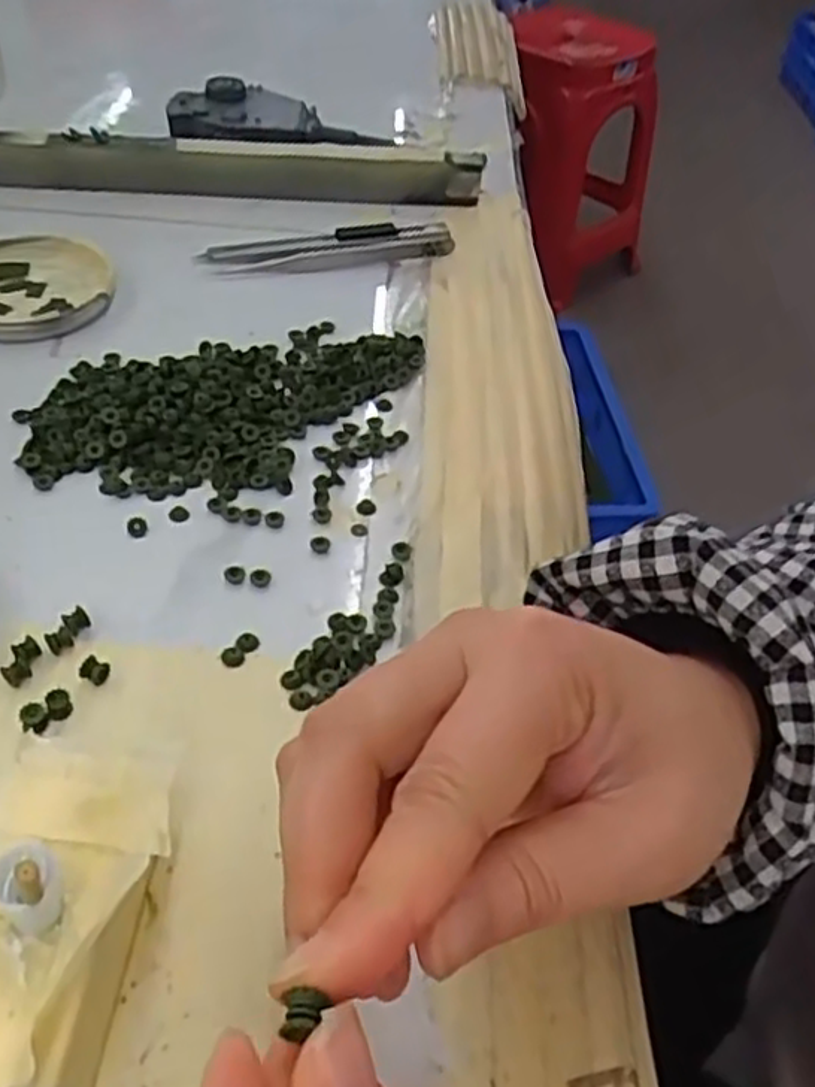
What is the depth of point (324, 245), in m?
0.485
